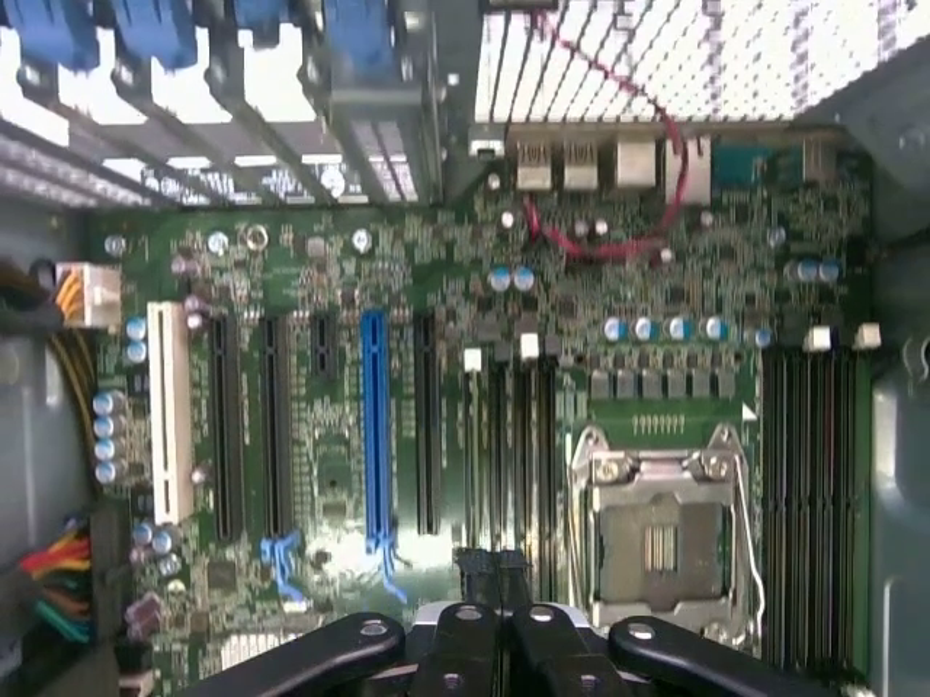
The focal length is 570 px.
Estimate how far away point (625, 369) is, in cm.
23.8
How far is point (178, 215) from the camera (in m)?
0.23
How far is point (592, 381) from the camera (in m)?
0.23
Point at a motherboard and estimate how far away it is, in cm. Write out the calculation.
Location: (353, 395)
Edges: (101, 438), (860, 385)
Span in pixels = sqrt((860 - 101)**2 + (438 - 385)**2) = 761 px
Actual span ~ 31.3 cm
Depth = focal length * actual span / span in pixels = 570 * 31.3 / 761 = 23.4 cm
